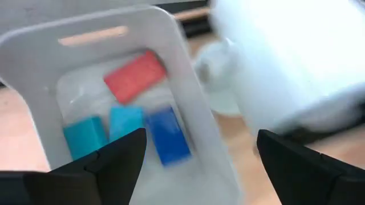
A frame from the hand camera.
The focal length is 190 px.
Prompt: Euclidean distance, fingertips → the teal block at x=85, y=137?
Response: approx 5.1 inches

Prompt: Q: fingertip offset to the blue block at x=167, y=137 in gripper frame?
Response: I'd say 1.2 inches to the left, 2.0 inches down and 3.4 inches forward.

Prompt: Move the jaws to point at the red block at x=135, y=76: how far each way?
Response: I'd say 2.5 inches to the left and 0.6 inches up.

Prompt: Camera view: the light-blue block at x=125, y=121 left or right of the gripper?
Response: Confirmed: left.

